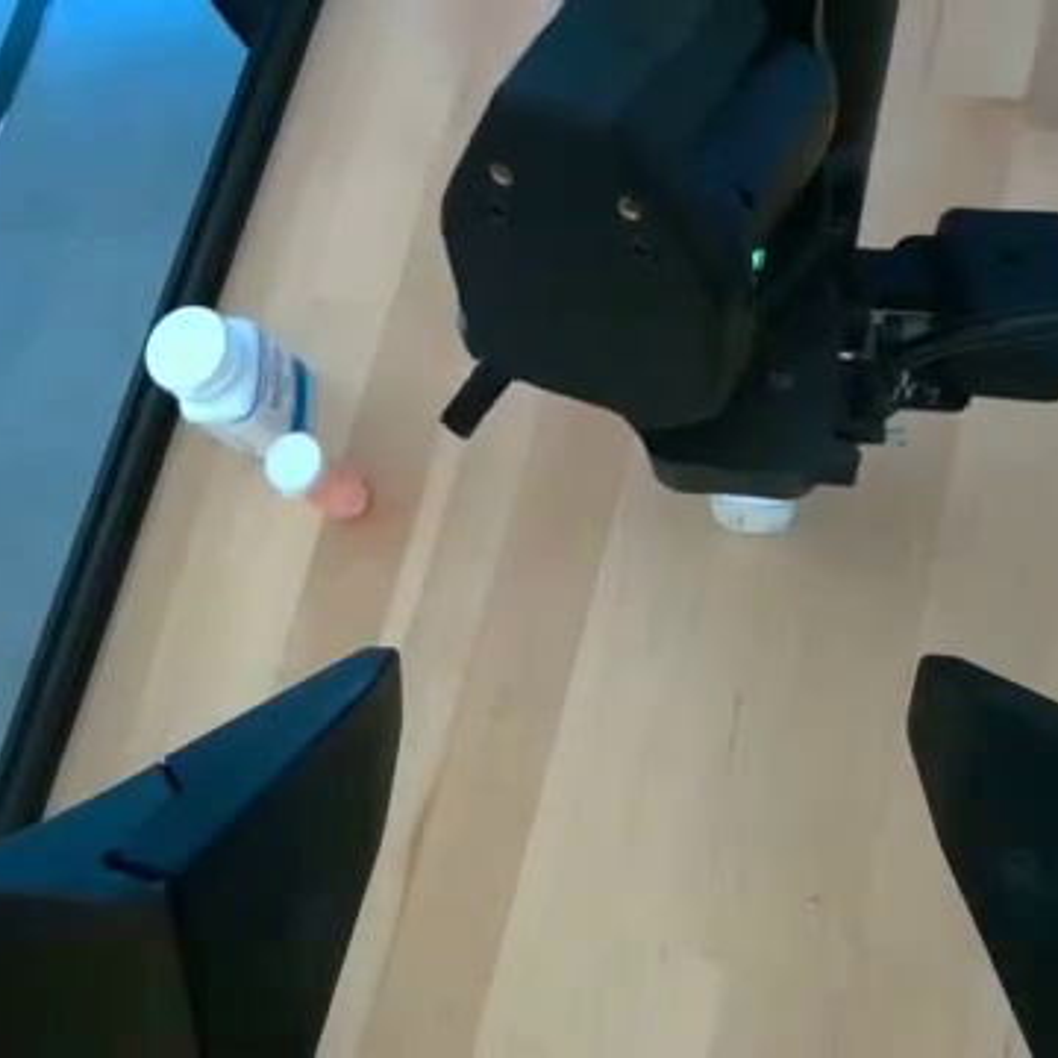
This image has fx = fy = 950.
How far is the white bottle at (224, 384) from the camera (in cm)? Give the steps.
True size ≈ 5.0 cm
Opposite edges: (194, 421), (265, 335)
Size in pixels = √((265 − 194)² + (421 − 335)²) = 112 px
Distance = focal length × true size ÷ size in pixels = 950 × 5.0 ÷ 112 = 42.4 cm
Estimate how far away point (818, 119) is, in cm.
18.8
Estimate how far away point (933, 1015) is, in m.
0.366
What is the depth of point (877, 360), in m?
0.275
